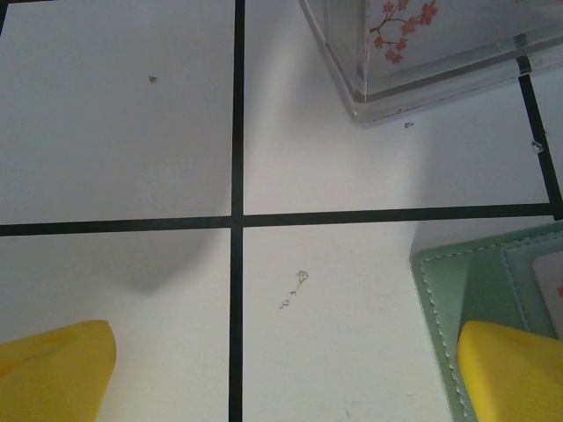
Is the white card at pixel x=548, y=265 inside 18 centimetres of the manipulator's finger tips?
yes
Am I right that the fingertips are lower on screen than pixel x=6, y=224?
yes
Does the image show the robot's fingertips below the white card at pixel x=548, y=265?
yes
